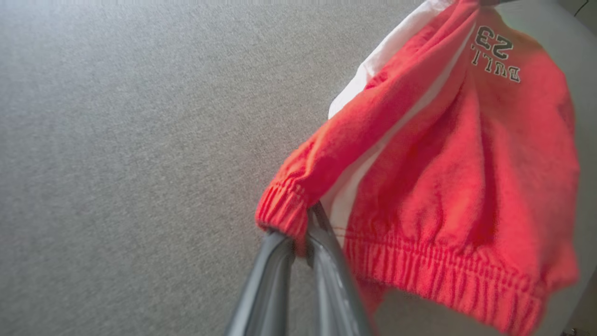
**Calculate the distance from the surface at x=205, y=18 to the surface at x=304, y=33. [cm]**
about 7.4 centimetres

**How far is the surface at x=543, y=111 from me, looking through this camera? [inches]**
about 6.5 inches

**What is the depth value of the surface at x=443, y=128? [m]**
about 0.145 metres

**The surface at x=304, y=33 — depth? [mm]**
about 175 millimetres

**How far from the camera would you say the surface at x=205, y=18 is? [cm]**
about 16.3 centimetres

